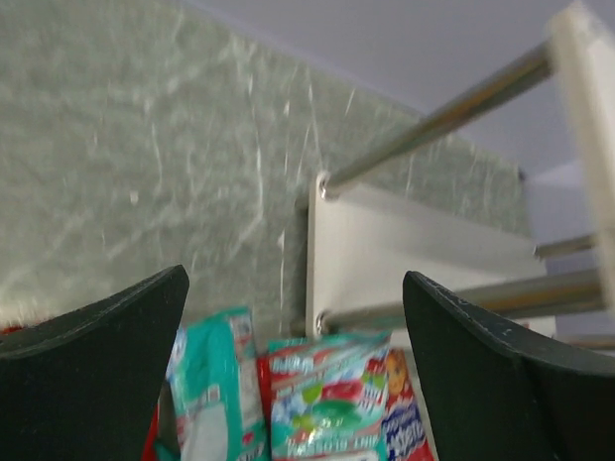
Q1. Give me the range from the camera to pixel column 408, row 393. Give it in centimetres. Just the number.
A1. 46

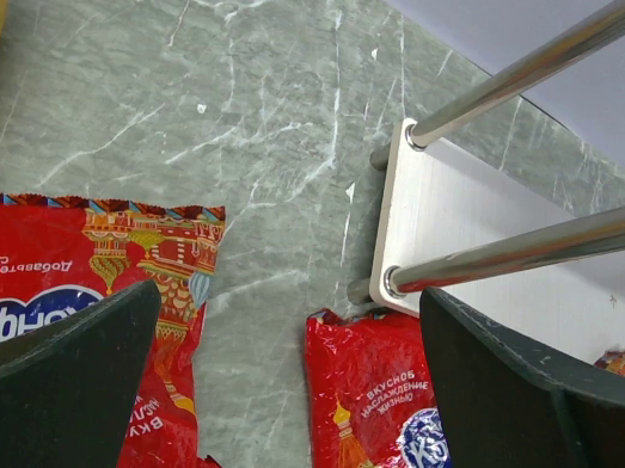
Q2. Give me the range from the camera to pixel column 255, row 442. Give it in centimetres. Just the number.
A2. 39

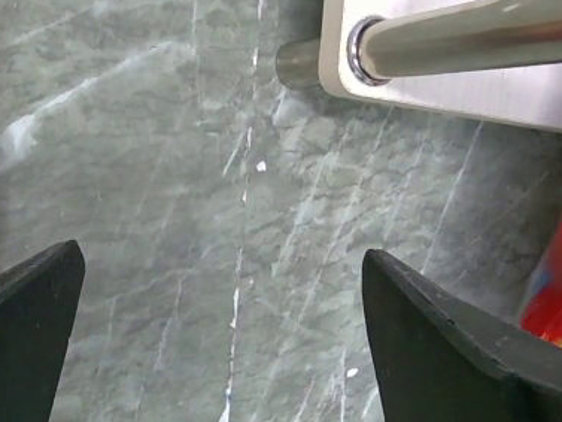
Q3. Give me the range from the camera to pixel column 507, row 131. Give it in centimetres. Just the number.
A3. 41

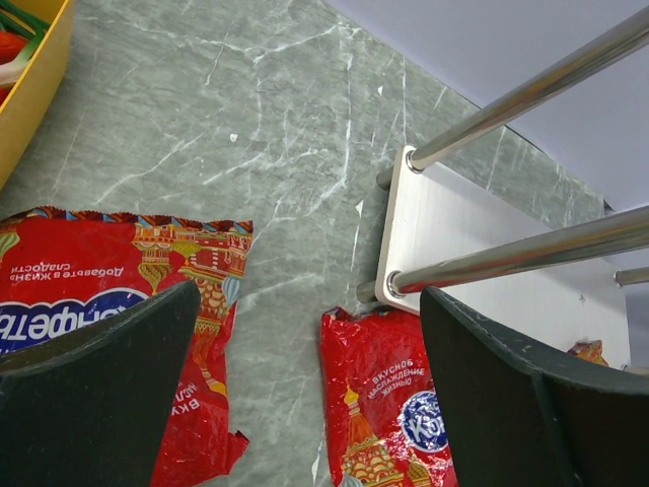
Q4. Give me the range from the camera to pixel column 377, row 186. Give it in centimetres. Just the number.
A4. 53

